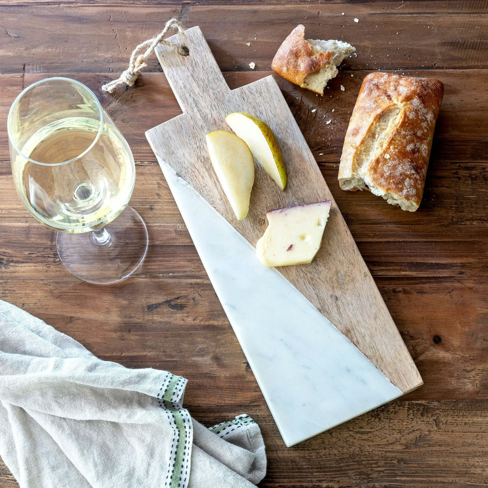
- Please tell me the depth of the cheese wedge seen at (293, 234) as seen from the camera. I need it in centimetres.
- 67.4 cm from the camera.
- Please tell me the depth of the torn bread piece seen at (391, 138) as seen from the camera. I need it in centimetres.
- 66.5 cm from the camera.
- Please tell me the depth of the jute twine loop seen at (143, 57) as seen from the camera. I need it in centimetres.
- 70.0 cm from the camera.
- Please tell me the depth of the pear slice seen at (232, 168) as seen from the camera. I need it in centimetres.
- 67.8 cm from the camera.
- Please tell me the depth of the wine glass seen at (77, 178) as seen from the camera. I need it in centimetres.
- 56.0 cm from the camera.
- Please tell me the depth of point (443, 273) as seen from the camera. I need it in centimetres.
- 69.5 cm from the camera.
